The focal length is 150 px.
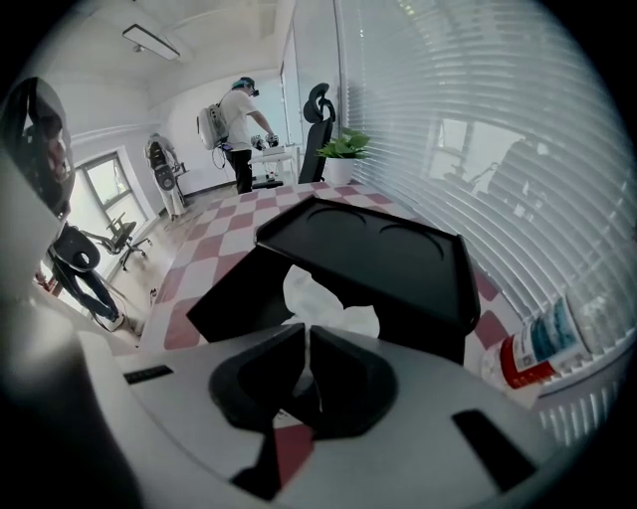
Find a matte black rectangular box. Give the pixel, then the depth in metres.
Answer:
[234,293], 0.171 metres

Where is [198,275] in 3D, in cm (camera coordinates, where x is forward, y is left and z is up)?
(23.6, 20.7, -4.2)

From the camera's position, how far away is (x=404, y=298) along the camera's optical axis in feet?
0.377

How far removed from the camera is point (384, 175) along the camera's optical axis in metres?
0.498

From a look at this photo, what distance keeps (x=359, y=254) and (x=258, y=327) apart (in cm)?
15.0

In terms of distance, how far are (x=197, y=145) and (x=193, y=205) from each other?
140.1 centimetres

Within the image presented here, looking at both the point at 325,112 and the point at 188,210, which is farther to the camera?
the point at 188,210

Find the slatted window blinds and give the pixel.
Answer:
(477, 148)

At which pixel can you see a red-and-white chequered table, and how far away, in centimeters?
[214,243], 31.0 centimeters

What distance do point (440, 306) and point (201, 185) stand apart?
4.423m

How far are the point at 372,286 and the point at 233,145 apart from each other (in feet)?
5.680

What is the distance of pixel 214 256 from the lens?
273 millimetres

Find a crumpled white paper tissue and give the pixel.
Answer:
[328,309]

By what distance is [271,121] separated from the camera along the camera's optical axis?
8.325ft

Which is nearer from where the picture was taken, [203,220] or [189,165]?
[203,220]

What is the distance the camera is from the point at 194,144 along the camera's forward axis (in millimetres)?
2409

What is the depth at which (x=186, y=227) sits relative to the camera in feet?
6.550

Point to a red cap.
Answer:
(543, 343)

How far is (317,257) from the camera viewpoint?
0.518ft

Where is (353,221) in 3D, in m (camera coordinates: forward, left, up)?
(0.211, -0.061, 0.046)

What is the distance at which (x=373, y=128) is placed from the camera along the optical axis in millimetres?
460
